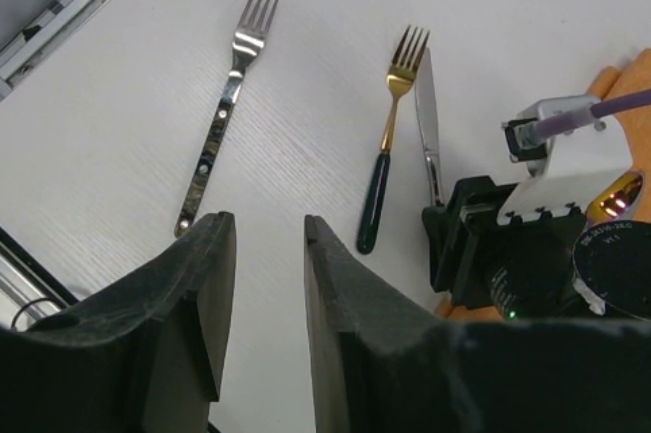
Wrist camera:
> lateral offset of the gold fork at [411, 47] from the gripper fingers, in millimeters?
Right 109 millimeters.
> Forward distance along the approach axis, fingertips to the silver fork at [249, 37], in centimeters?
26.8 centimeters.
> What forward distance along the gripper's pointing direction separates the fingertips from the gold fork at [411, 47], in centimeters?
27.9 centimeters.
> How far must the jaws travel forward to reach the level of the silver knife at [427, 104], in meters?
0.242 meters.
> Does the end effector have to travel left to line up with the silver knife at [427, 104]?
No.
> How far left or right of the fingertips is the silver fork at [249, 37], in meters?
Left 0.027 meters.
